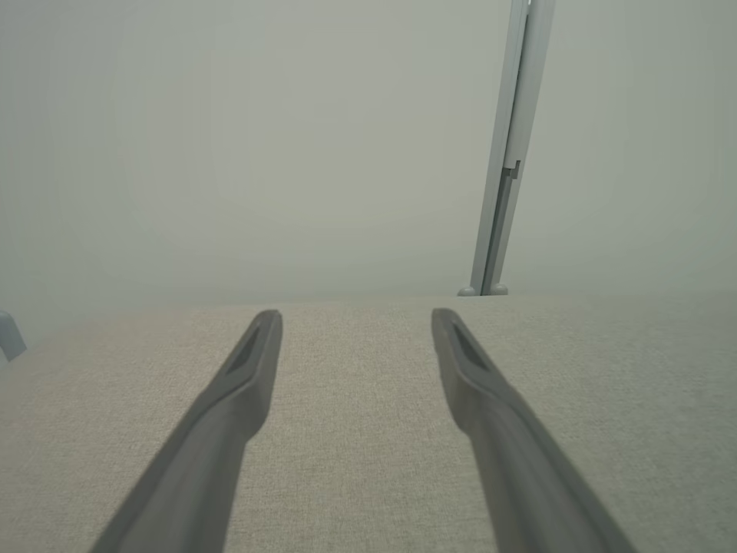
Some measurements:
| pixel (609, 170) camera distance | 0.758 meters. |
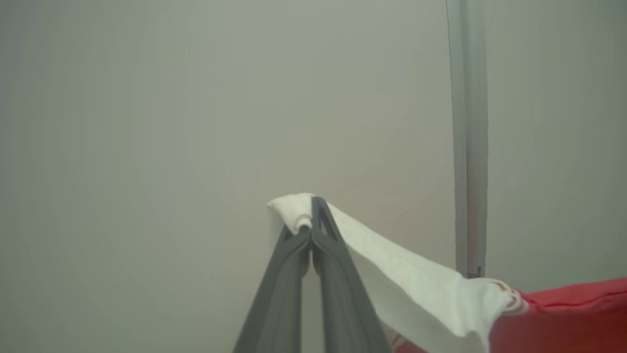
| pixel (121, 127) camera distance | 0.302 meters. |
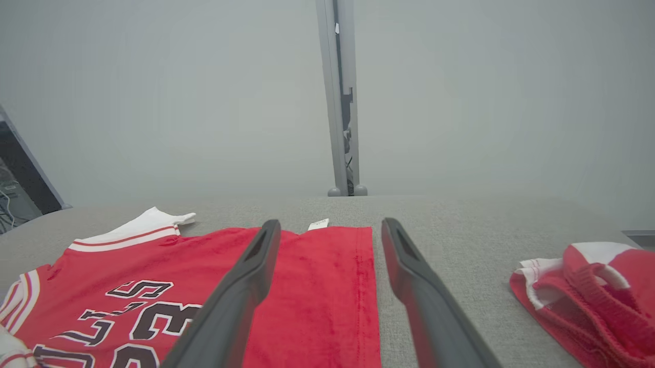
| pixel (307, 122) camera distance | 0.658 meters. |
